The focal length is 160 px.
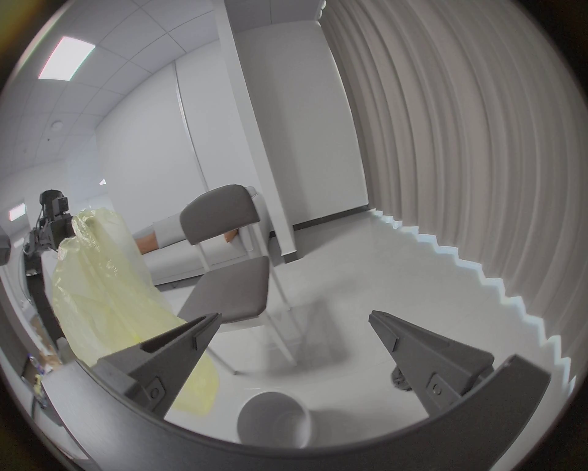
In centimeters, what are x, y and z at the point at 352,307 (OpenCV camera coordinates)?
(34.2, 41.2, 84.3)

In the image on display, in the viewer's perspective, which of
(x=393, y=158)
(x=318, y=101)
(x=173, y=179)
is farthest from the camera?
(x=173, y=179)

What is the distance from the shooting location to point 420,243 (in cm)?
114.6

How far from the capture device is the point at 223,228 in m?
0.706

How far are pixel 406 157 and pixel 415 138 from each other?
0.692ft

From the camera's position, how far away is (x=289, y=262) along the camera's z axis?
1496mm

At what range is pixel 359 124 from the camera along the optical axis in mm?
1622

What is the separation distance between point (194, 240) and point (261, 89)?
6.504 feet

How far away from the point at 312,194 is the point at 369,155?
2.823 feet

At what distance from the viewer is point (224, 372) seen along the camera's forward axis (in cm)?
63.3

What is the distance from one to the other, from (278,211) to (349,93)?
175.8cm

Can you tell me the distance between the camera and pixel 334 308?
34.41 inches

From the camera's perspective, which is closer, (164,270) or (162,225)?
(164,270)

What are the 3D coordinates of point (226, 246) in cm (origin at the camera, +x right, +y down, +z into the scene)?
(-58.1, 8.9, 132.2)

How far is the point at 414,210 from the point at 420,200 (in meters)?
0.171

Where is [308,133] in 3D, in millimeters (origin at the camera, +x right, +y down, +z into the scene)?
(184, -1255, 1751)

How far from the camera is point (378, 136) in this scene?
4.500 feet

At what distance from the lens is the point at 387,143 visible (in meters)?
1.250

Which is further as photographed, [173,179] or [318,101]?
[173,179]

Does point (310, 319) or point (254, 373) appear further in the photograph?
point (310, 319)

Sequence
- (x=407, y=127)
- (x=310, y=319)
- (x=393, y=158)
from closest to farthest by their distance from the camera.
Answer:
1. (x=310, y=319)
2. (x=407, y=127)
3. (x=393, y=158)

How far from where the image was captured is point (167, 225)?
1770mm

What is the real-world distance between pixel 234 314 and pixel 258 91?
7.540 feet
